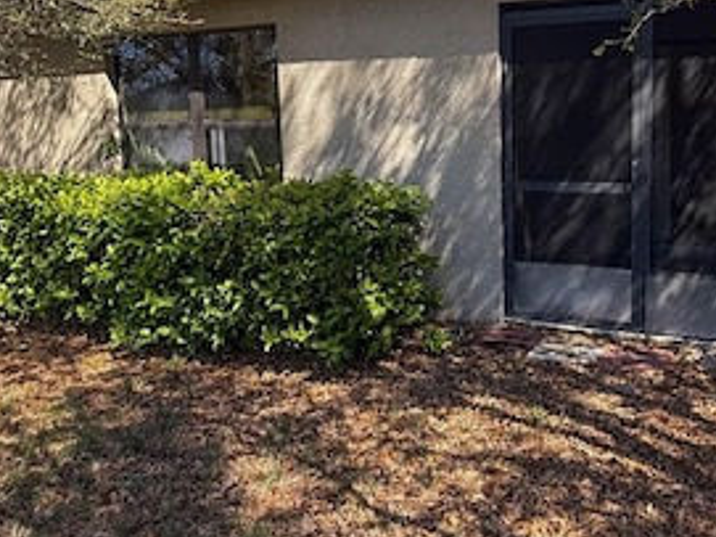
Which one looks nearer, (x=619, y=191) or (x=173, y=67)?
(x=619, y=191)

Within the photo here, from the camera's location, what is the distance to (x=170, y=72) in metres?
8.31

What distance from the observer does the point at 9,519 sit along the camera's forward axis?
12.7ft

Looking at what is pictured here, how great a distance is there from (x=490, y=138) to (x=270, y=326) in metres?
2.26

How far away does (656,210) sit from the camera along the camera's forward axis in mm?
6314

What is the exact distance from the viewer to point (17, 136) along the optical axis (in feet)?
32.3

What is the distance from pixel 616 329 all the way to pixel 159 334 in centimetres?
344

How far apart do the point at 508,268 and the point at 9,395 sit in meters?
3.61

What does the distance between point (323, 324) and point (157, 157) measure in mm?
4098

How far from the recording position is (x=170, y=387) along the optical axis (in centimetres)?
539

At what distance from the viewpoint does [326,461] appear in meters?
4.13

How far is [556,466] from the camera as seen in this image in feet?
12.7

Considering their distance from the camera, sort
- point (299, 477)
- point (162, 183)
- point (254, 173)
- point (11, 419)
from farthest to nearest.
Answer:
point (254, 173) > point (162, 183) > point (11, 419) > point (299, 477)

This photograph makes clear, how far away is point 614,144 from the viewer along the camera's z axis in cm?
640

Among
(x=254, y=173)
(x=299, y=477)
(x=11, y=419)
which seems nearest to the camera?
(x=299, y=477)

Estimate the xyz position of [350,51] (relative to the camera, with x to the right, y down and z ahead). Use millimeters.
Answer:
(-33, -1940, 6728)

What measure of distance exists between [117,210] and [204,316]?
42.8 inches

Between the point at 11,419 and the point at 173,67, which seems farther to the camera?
the point at 173,67

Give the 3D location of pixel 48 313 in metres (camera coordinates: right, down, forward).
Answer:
(-2.48, 0.34, 6.99)

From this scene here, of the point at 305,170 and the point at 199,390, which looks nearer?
the point at 199,390

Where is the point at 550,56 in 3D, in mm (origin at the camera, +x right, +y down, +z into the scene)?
(1842, -2010, 6827)

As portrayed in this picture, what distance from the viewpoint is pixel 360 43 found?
664 cm

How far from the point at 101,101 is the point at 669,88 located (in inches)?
240
